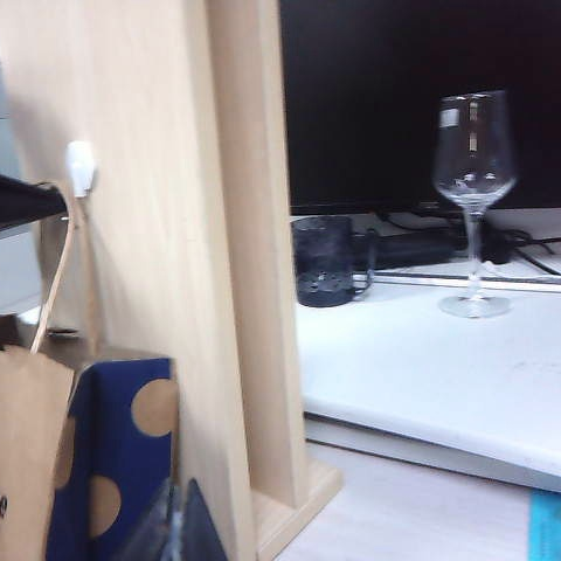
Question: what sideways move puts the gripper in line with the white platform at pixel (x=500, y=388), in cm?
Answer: About 21.6 centimetres to the right.

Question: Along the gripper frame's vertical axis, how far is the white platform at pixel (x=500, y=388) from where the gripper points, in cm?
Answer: Go 21.2 centimetres down.

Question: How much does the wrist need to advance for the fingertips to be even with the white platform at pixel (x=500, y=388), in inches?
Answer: 10.1 inches from the fingertips.

